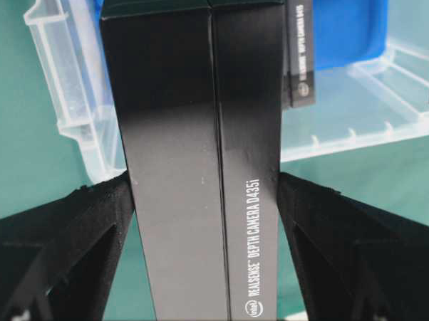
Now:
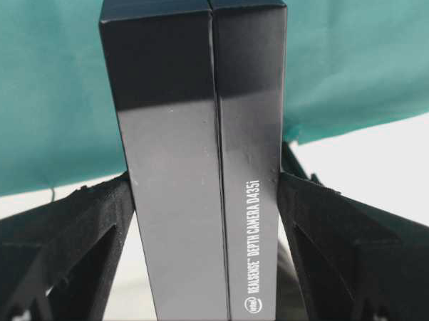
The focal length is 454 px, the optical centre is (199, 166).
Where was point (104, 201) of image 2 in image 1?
on the gripper
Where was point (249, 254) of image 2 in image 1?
moved
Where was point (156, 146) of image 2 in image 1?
moved
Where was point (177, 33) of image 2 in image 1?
moved
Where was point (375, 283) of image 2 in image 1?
on the gripper
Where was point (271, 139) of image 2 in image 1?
moved
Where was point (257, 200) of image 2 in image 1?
moved
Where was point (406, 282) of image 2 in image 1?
on the gripper
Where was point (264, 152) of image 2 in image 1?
moved
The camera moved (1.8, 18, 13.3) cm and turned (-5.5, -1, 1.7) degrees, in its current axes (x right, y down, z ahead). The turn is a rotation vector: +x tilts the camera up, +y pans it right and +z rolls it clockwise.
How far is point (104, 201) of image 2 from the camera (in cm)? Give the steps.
Same point in image 1: it moves with the camera, so can't triangulate
Estimated depth ≈ 13.1 cm
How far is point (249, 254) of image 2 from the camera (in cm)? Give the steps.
Same point in image 1: it moved, so can't triangulate
Estimated depth ≈ 17.2 cm
